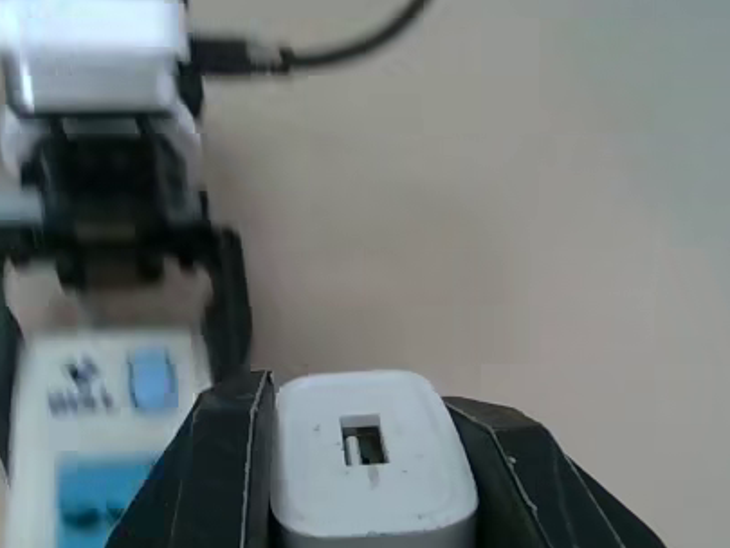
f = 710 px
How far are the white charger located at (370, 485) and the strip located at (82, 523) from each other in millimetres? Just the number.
137
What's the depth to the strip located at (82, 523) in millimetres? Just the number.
180
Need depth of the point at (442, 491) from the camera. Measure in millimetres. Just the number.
75
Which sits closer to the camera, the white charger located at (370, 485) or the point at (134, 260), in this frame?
white charger located at (370, 485)
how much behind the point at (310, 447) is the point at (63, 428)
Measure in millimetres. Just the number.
115
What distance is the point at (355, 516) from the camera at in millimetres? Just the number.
71
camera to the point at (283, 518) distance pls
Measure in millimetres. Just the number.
71
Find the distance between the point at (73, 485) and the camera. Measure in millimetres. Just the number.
186
